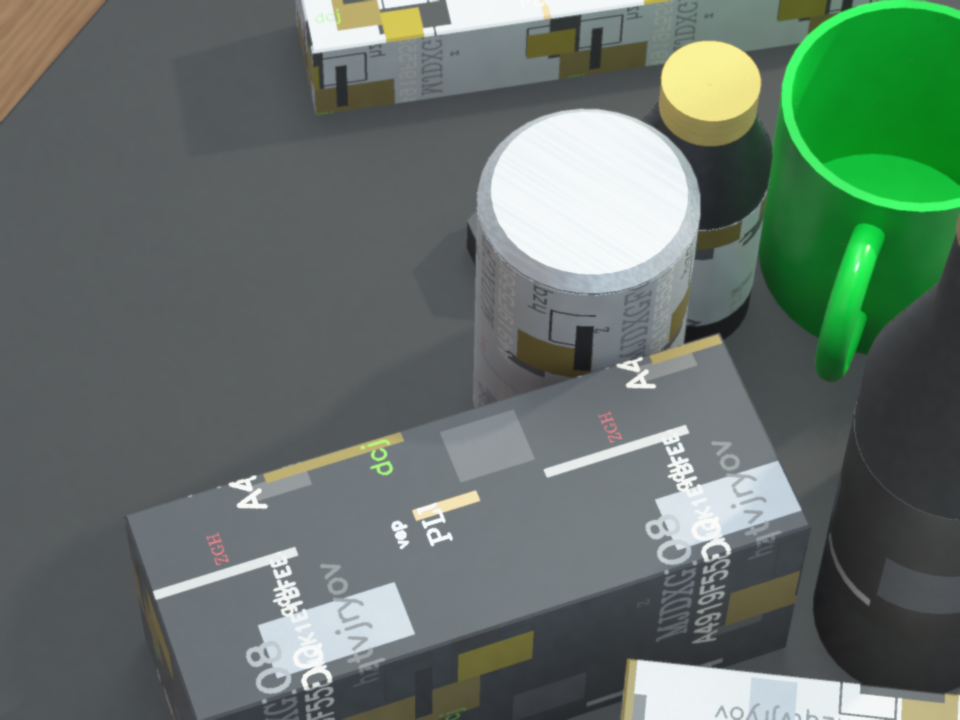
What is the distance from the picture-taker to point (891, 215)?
97.3 cm

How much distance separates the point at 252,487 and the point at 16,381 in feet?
0.473

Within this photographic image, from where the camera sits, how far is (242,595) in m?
0.902

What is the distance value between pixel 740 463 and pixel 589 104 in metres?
0.209

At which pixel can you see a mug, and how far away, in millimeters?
(881, 144), 1075 millimeters

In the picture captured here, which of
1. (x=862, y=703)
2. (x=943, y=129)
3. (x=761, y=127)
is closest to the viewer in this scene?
(x=862, y=703)

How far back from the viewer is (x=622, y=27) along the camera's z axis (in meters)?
1.080

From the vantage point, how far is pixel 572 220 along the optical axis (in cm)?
92.1

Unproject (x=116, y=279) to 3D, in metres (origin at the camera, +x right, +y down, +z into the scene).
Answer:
(-0.122, -0.027, 1.054)

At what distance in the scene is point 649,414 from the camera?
935 millimetres

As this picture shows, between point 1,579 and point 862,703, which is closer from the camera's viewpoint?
point 862,703

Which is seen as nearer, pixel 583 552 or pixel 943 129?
pixel 583 552

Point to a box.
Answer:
(484, 557)

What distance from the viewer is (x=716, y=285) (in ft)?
3.315

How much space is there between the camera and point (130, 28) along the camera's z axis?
110.9 centimetres

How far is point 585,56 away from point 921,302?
10.50 inches

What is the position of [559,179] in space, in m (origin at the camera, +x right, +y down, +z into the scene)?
(0.023, -0.053, 0.929)

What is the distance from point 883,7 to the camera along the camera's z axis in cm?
101.0

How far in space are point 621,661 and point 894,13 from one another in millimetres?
231
